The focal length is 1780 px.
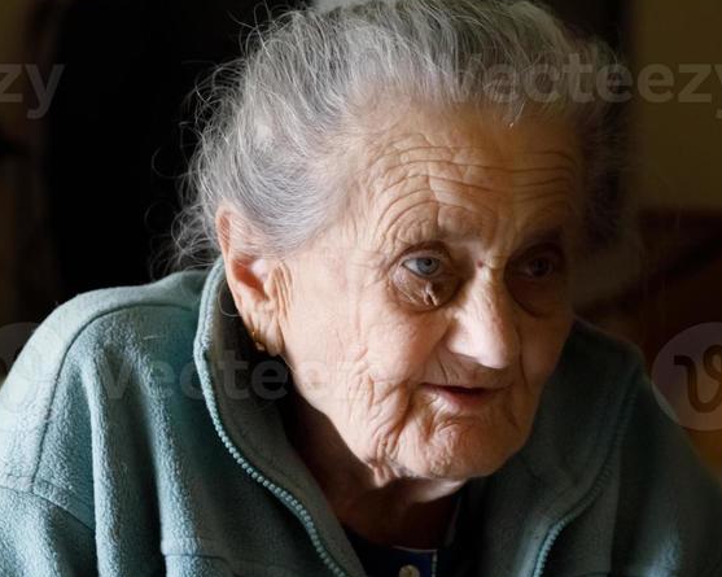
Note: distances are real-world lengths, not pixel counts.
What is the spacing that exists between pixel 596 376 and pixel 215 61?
5.08 feet

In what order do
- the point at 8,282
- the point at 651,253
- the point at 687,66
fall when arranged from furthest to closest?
the point at 687,66 → the point at 8,282 → the point at 651,253

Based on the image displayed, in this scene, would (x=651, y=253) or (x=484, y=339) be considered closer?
(x=484, y=339)

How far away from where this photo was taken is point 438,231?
3.69ft

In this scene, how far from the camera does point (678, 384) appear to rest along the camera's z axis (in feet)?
9.97

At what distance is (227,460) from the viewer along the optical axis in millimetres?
1177

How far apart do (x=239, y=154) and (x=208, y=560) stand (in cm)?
29

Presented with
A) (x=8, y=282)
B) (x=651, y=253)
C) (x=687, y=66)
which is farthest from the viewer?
(x=687, y=66)

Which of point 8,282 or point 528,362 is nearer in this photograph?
point 528,362

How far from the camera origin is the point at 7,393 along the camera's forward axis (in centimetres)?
121

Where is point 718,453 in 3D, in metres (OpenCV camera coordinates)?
(0.57, 0.26, 2.88)

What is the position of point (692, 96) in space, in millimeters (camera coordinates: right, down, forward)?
(686, -395, 3763)

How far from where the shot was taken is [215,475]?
3.83ft

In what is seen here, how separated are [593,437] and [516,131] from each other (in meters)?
0.24

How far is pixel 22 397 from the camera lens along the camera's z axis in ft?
3.88

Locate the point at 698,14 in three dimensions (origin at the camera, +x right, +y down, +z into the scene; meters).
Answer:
(0.68, -0.55, 3.69)

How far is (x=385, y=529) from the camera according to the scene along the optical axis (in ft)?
4.12

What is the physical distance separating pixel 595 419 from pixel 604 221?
0.47 ft

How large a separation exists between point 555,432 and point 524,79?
26cm

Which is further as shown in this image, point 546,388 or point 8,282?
point 8,282

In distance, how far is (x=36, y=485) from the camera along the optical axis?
1118 mm

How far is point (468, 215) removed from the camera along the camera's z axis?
112 centimetres

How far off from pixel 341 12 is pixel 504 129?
0.47 feet
